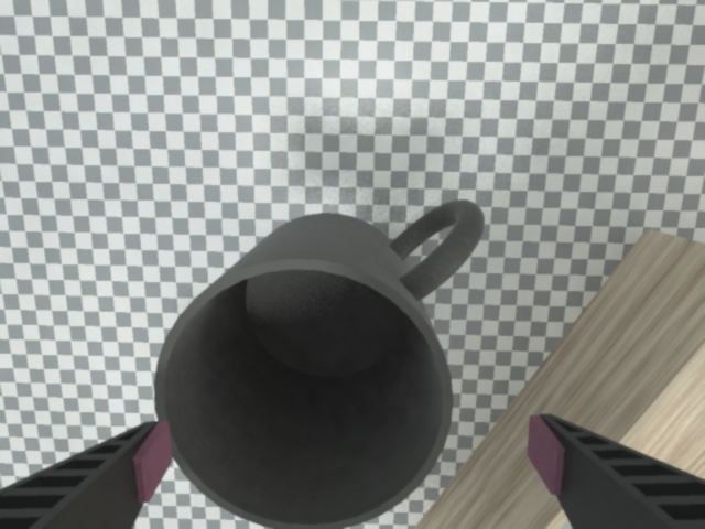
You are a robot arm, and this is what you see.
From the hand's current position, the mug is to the left.
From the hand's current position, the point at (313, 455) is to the left.
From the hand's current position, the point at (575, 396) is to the right.
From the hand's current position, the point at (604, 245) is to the right.
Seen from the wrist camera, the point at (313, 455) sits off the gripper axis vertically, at 4.7 cm down.
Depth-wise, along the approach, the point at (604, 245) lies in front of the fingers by 13.2 cm.
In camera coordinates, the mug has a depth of 25.7 cm.
